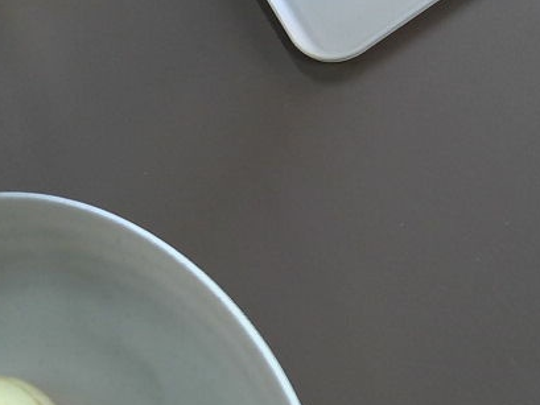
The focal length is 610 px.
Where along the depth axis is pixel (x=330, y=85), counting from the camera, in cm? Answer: 40.2
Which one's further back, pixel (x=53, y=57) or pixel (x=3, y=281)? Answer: pixel (x=53, y=57)
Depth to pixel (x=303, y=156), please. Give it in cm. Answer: 40.0
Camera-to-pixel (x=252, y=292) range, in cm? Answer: 39.5
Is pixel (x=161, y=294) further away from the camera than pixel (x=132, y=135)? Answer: no
